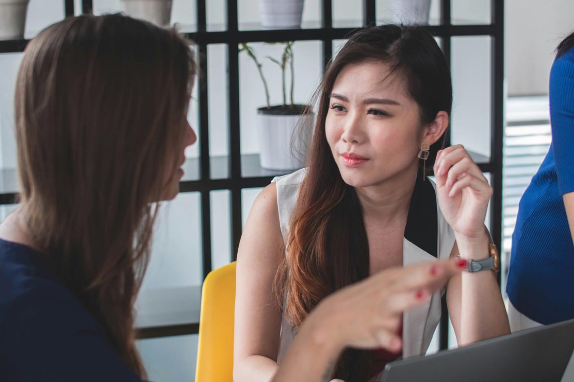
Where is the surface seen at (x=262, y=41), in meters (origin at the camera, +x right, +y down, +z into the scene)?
(-0.08, -0.47, 2.33)

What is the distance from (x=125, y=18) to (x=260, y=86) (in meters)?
1.74

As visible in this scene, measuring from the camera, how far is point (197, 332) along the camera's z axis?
2.41 metres

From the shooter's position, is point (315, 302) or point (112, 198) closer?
point (112, 198)

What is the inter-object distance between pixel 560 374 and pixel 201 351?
0.75 m

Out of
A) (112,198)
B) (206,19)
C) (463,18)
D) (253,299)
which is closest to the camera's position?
(112,198)

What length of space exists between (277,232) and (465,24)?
47.1 inches

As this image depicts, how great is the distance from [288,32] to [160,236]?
87 centimetres

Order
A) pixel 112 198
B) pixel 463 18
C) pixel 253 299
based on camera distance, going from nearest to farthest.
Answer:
pixel 112 198
pixel 253 299
pixel 463 18

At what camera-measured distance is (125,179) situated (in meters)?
0.96

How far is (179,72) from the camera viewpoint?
3.23 ft

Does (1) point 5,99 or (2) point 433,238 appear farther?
(1) point 5,99

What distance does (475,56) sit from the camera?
2.88 meters

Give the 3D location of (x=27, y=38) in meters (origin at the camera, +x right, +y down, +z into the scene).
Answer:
(-0.76, -0.45, 2.16)

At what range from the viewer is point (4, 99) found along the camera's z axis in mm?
2497

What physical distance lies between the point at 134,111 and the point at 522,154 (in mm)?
2575

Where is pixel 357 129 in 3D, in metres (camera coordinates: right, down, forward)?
(0.15, -0.13, 1.56)

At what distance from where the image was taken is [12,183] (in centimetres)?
227

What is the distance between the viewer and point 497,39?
2460 mm

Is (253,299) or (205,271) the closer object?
(253,299)

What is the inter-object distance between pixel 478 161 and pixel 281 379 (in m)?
1.79

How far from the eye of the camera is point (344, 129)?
157cm

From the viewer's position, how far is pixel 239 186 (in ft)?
7.71
